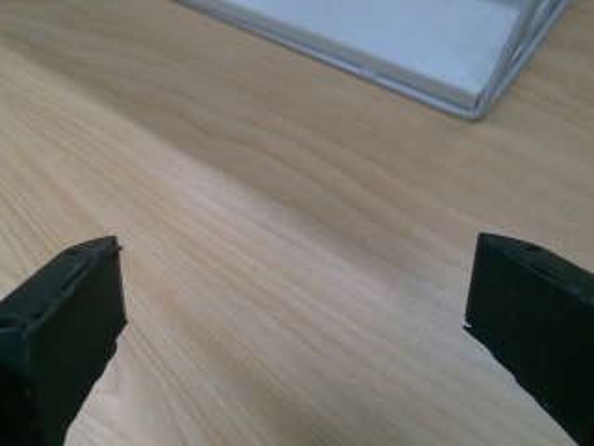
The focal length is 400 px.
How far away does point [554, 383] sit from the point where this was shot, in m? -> 0.076
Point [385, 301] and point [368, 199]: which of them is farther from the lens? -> point [368, 199]
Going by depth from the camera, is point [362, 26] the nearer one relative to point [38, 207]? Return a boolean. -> False
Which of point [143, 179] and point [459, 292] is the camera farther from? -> point [143, 179]
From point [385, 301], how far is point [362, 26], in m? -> 0.150
